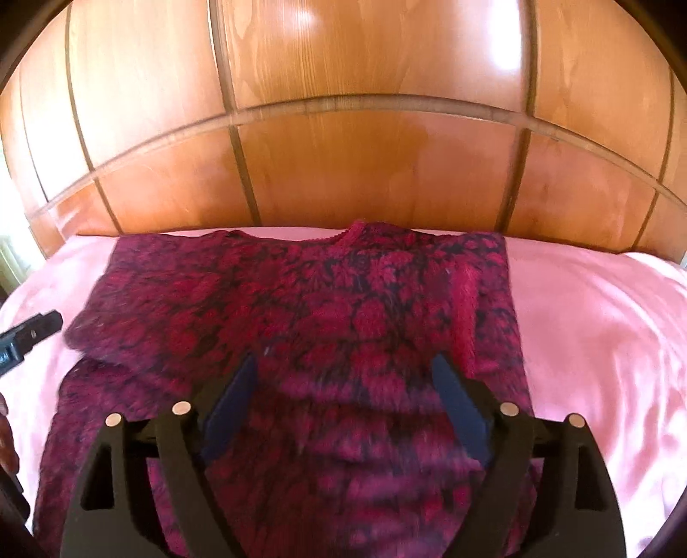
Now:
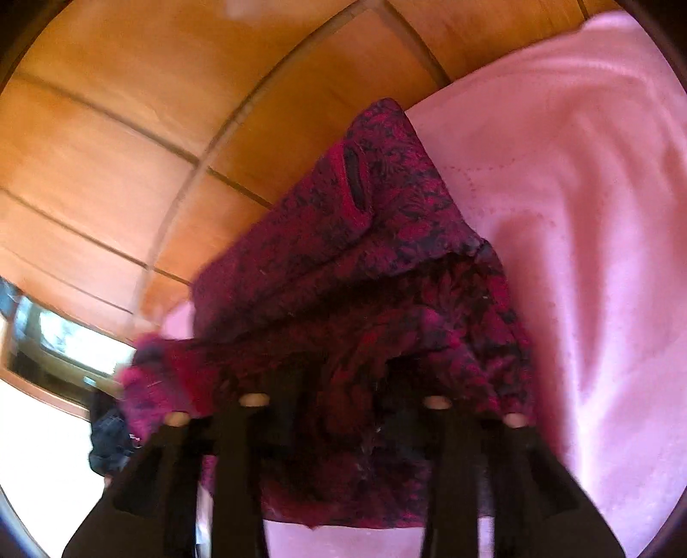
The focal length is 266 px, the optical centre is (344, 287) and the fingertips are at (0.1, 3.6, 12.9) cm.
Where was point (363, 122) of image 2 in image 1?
[481, 249]
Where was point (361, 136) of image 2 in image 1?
[477, 264]
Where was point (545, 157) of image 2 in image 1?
[585, 381]
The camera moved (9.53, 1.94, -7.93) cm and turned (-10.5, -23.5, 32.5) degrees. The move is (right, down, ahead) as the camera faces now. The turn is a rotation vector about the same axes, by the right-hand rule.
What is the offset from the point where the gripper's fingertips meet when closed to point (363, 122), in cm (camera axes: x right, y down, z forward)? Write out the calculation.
Same point in image 1: (481, 249)
Lens distortion: significant, but it mostly cancels in the depth
Without the rotation = (481, 249) rotated by (10.5, 23.5, -32.5) degrees = (596, 33)
Shift in x = 596 − 363 = 233 px
Pixels from centre = 596 − 344 = 252 px
Depth = (focal length × move right − pixels from centre × move ahead) / shift = (266 × 9.53 − 252 × (-7.93)) / 233 = (2534.98 − (-1998.36)) / 233 = 4533.34 / 233 = 19.5 cm
Right of the camera ≈ 1.6 cm
Down from the camera ≈ -14.0 cm
From the fingertips = (right, down, depth) − fingertips = (1.6, -14.0, 19.5) − (0.1, 3.6, 12.9) = (1.5, -17.6, 6.6) cm
Between the fingers? no
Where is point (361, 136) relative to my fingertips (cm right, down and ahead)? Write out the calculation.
Same point in image 1: (477, 264)
Lens distortion: significant, but it mostly cancels in the depth
Without the rotation = (477, 264) rotated by (10.5, 23.5, -32.5) degrees = (600, 57)
Shift in x = 600 − 361 = 239 px
Pixels from centre = 600 − 344 = 256 px
Depth = (focal length × move right − pixels from centre × move ahead) / shift = (266 × 9.53 − 256 × (-7.93)) / 239 = (2534.98 − (-2030.08)) / 239 = 4565.06 / 239 = 19.1 cm
Right of the camera ≈ 1.4 cm
Down from the camera ≈ -12.2 cm
From the fingertips = (right, down, depth) − fingertips = (1.4, -12.2, 19.1) − (0.1, 3.6, 12.9) = (1.3, -15.8, 6.2) cm
Between the fingers? no
